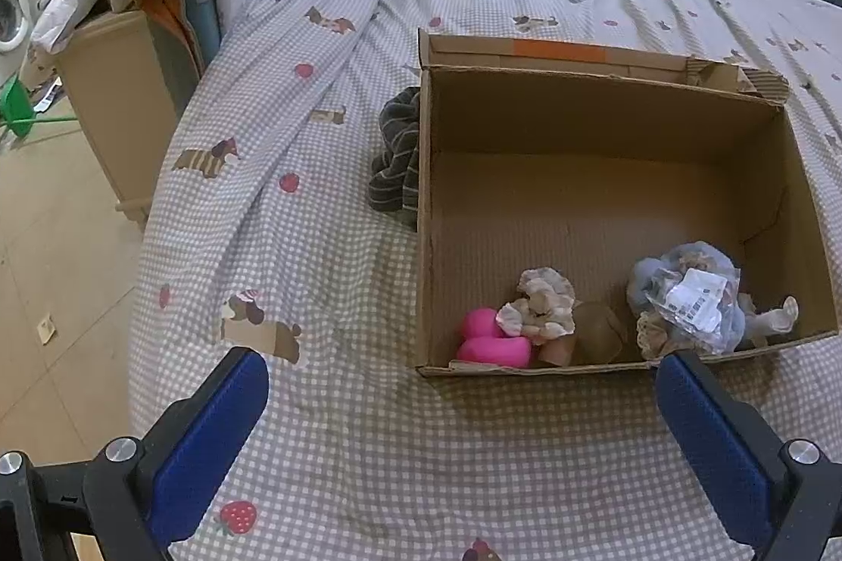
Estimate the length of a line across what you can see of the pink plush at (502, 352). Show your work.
True size ≈ 4.6 cm
Opposite edges: (457, 352), (531, 352)
Apparent size = 531 - 457 = 74 px
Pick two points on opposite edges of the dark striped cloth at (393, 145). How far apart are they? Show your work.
True size ≈ 10.3 cm
Opposite edges: (393, 212), (394, 97)
Apparent size = sqrt((394 - 393)^2 + (212 - 97)^2) = 115 px
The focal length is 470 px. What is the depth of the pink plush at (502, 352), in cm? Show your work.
Distance from the camera = focal length * true size / apparent size = 470 * 4.6 / 74 = 29.2 cm
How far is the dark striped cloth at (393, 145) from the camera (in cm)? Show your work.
Distance from the camera = focal length * true size / apparent size = 470 * 10.3 / 115 = 42.1 cm
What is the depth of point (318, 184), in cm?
42.0
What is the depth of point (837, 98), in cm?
60.6
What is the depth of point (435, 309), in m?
0.33
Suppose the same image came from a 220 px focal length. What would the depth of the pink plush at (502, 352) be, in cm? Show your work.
Distance from the camera = focal length * true size / apparent size = 220 * 4.6 / 74 = 13.7 cm
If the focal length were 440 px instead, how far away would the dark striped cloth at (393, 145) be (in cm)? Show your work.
Distance from the camera = focal length * true size / apparent size = 440 * 10.3 / 115 = 39.4 cm
